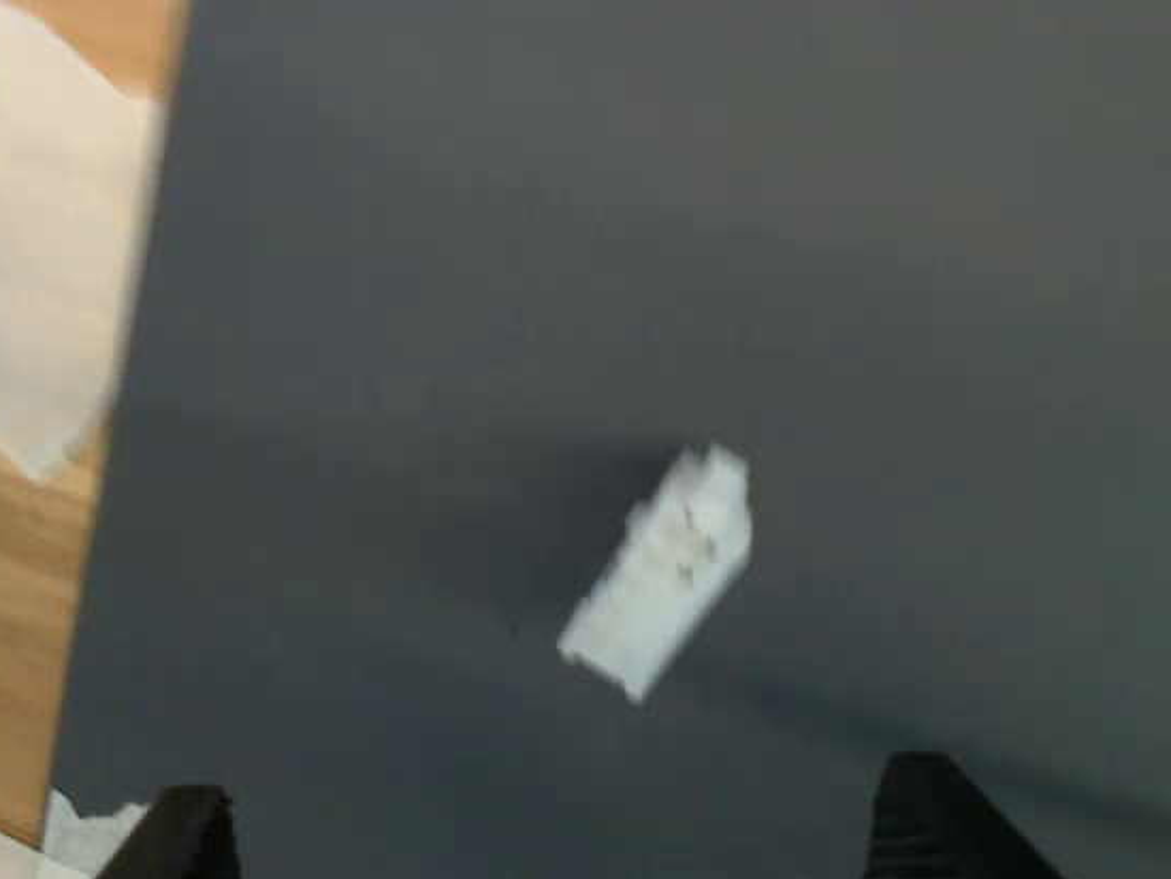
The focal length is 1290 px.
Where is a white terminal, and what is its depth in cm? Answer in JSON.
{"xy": [655, 572], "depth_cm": 17.4}
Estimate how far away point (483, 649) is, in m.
0.201
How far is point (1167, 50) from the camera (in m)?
0.158
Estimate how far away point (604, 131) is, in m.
0.176
